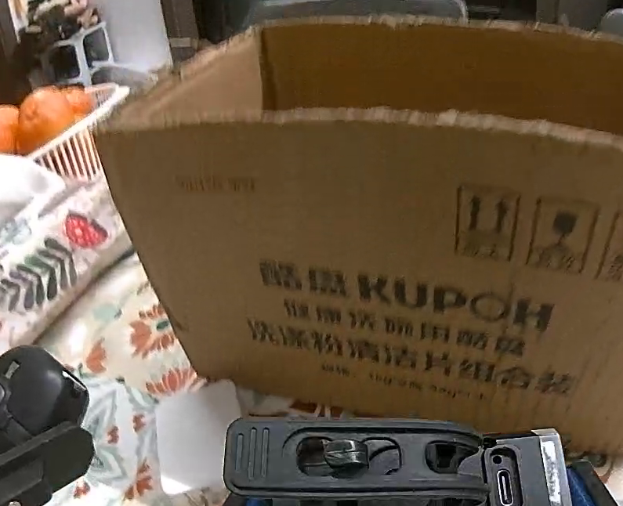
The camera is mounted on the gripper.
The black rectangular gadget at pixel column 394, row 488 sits 7.3 cm from the camera.
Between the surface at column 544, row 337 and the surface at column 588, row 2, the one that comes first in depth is the surface at column 544, row 337.
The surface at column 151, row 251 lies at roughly 20.1 cm from the camera.
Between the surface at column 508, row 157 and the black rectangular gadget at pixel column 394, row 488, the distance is 8.7 cm.
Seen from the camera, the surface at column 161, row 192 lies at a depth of 17.6 cm.
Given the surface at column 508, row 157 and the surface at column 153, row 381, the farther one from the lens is the surface at column 153, row 381.
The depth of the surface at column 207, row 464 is 19.4 cm.
